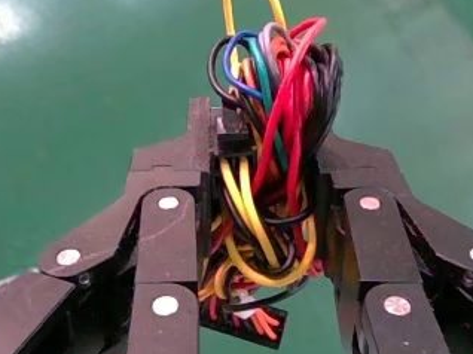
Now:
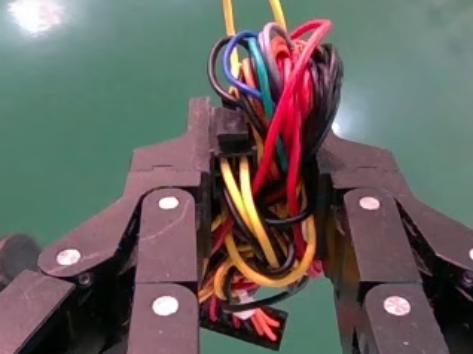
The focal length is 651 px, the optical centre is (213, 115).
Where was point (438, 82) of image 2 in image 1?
[392, 84]
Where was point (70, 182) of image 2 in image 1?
[23, 187]
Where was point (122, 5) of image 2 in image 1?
[75, 10]
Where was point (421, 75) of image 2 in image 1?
[375, 77]
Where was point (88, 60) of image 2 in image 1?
[40, 65]
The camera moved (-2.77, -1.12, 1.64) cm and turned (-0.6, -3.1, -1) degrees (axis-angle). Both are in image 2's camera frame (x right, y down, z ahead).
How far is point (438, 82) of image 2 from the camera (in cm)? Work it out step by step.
Match in image 1: (392, 84)
Lens distortion: small
Without the rotation = (392, 84) rotated by (0.6, 3.1, 1) degrees = (431, 80)
Disparity in x = 431 - 438 = -7 px, too small to triangulate
Depth by eye ≈ 308.8 cm
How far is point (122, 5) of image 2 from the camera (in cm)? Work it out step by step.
Match in image 1: (75, 10)
Lens distortion: small
Without the rotation = (75, 10) rotated by (0.6, 3.1, 1) degrees = (113, 2)
Disparity in x = 113 - 122 = -9 px, too small to triangulate
Depth by eye ≈ 183.1 cm
